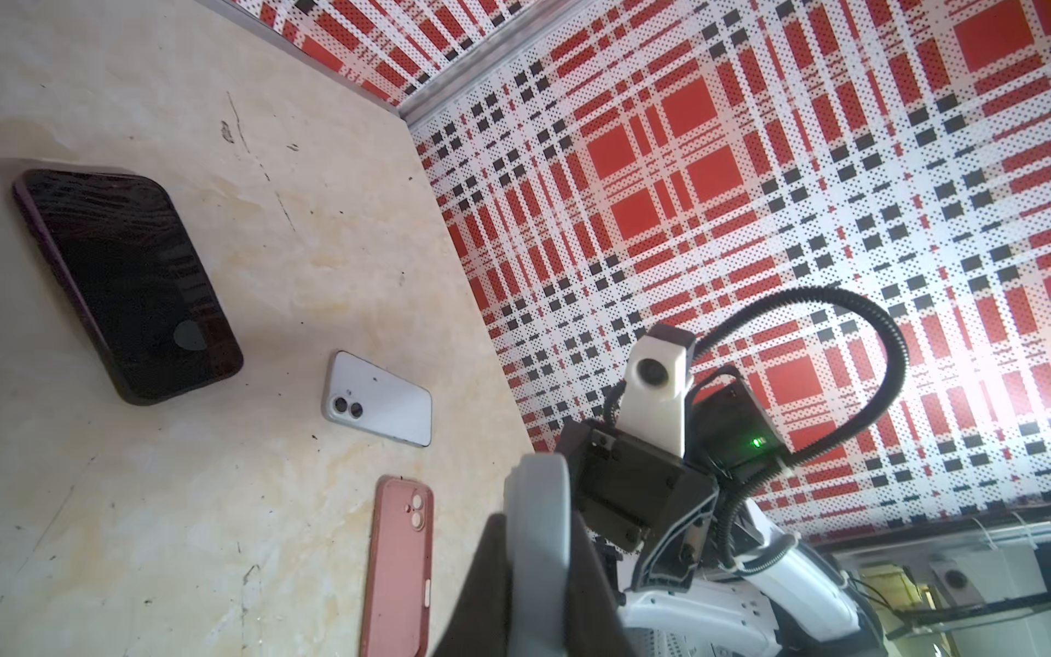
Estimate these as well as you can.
1. From this photo, how wide is the white phone?
Options: 2 cm | 7 cm | 13 cm | 4 cm
7 cm
2. Give me the depth of the white phone.
Options: 40 cm | 81 cm
40 cm
